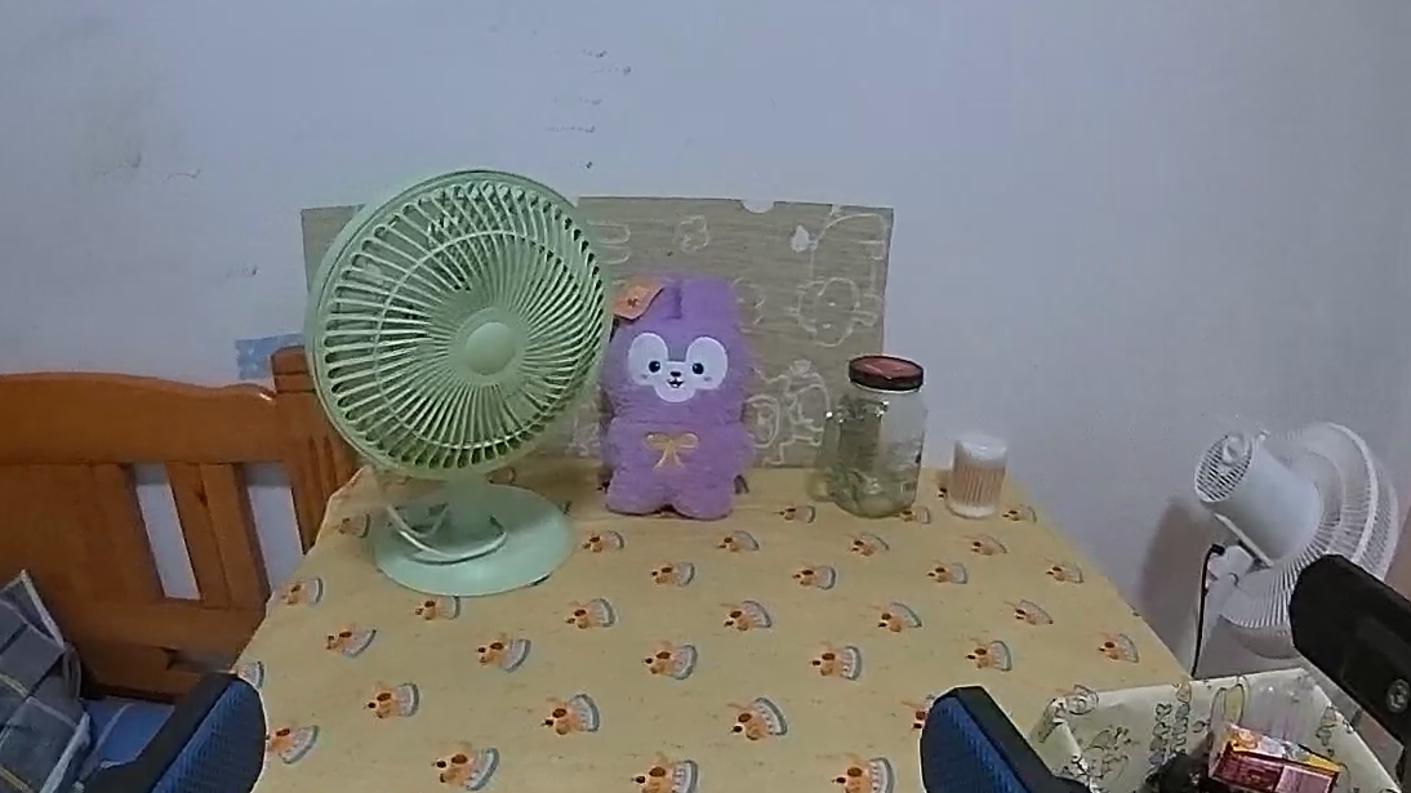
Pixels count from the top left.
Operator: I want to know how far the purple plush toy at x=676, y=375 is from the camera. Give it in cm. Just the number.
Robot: 71.3
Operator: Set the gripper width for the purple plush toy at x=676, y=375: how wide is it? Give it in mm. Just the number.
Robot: 126
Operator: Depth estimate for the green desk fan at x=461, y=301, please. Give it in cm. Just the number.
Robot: 49.7
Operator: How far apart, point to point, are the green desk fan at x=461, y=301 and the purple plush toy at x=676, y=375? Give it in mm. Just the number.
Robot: 271
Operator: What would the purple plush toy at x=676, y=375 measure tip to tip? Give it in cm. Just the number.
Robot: 22.3
